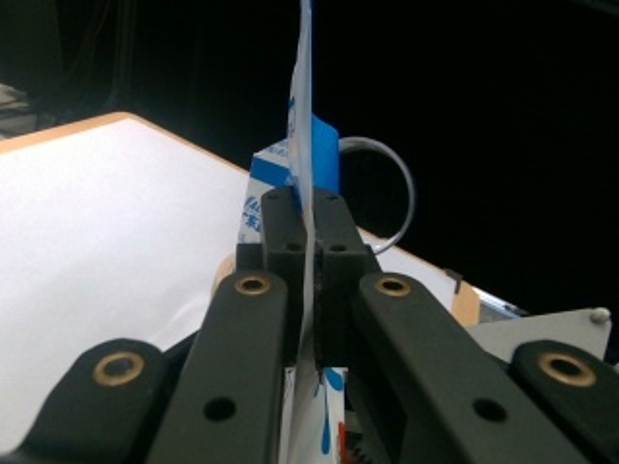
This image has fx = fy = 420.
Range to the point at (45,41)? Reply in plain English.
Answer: Close to 1498 mm.
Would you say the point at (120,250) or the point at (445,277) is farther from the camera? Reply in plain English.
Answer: I think the point at (445,277).
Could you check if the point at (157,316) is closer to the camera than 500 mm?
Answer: Yes.
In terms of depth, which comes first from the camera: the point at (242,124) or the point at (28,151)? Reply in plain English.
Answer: It looks like the point at (28,151) is nearer.
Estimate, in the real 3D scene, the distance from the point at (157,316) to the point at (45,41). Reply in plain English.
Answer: Looks like 1670 mm.
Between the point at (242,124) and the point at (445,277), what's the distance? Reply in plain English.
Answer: My estimate is 1043 mm.
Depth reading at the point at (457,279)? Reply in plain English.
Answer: It's about 537 mm away.
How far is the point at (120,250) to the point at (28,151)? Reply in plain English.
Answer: Straight line: 201 mm.
